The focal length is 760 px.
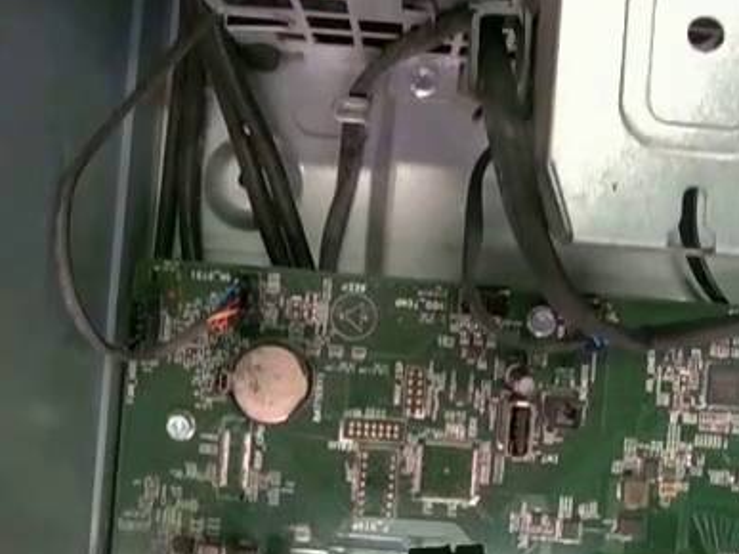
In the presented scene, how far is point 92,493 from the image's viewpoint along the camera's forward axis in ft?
0.654

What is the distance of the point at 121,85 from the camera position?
0.632 ft

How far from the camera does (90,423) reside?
0.640ft

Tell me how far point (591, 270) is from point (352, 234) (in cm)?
6.9

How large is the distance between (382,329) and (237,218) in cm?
5.5

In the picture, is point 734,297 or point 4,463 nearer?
point 4,463

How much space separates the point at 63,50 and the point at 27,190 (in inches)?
1.27

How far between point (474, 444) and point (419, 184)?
0.243 feet

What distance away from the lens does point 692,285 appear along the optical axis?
212 millimetres

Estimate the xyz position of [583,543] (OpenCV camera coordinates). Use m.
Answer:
(0.058, 0.072, 0.203)

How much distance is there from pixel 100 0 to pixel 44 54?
1.20 inches

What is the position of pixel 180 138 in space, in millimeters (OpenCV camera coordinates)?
(-54, -40, 220)

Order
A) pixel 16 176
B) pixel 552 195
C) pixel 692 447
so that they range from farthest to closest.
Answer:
pixel 692 447
pixel 16 176
pixel 552 195

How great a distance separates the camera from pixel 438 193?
0.217 metres

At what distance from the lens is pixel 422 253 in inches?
8.53

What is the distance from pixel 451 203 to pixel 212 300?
0.072m

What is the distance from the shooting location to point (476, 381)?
20.3 centimetres

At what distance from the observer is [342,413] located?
205mm

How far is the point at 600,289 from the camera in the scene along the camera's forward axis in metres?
0.213

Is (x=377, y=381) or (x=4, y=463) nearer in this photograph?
(x=4, y=463)

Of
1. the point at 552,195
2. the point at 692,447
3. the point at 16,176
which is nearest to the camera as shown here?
the point at 552,195

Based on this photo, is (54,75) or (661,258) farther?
(661,258)

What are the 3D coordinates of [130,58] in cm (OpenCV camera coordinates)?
(-6.1, -5.6, 19.7)
